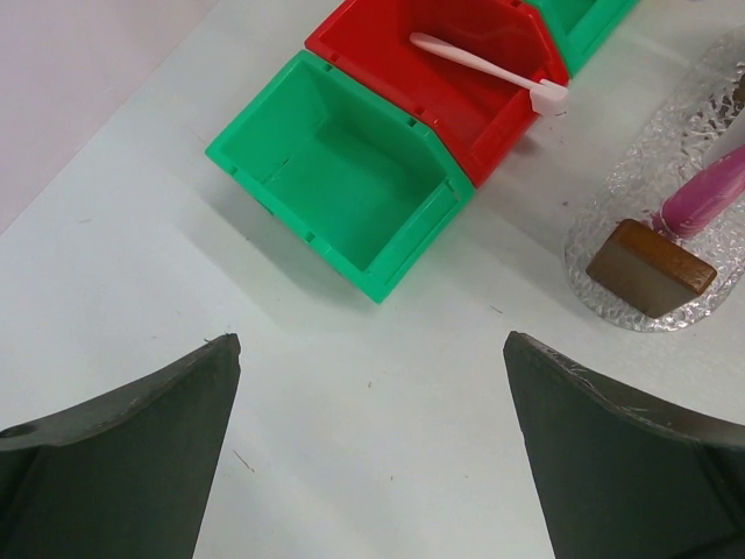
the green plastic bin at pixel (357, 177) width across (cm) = 12
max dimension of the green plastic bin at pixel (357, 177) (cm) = 18
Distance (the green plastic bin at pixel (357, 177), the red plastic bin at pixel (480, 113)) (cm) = 12
